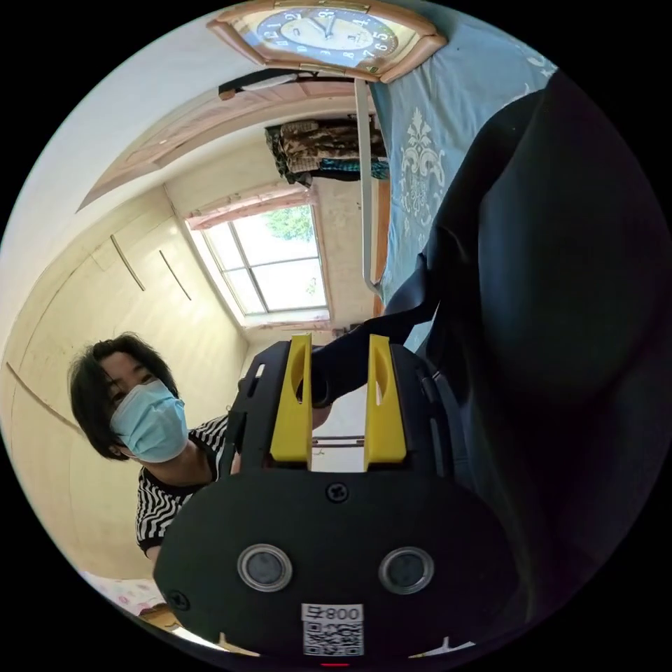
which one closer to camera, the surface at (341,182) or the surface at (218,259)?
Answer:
surface at (341,182)
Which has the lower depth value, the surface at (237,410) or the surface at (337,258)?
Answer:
surface at (237,410)
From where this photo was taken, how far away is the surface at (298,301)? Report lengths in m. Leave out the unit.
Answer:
3.8
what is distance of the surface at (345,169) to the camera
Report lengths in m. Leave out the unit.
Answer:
1.4
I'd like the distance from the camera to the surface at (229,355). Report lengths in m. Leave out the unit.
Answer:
3.7
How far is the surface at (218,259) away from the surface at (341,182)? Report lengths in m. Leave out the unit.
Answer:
2.4
